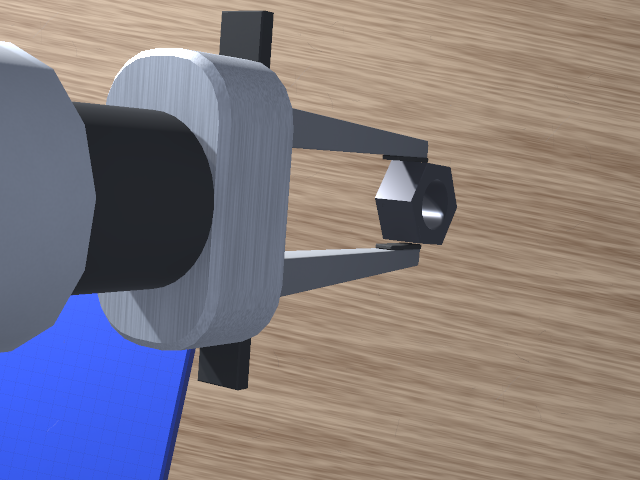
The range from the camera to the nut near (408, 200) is 44.0 centimetres.
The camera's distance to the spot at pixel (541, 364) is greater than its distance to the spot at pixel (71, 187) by 109.8 centimetres.
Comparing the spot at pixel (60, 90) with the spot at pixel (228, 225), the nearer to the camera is the spot at pixel (60, 90).
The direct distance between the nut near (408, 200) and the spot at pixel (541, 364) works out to 96.0 centimetres.
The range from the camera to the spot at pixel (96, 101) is 138.7 centimetres.
